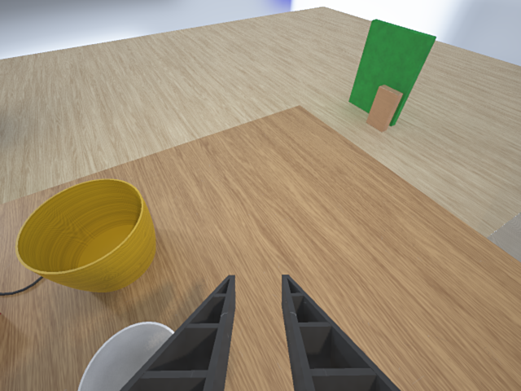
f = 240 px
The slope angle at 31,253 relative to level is 87°.
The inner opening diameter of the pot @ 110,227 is 0.12 metres.
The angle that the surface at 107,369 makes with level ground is 85°.
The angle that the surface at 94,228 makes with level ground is 75°.
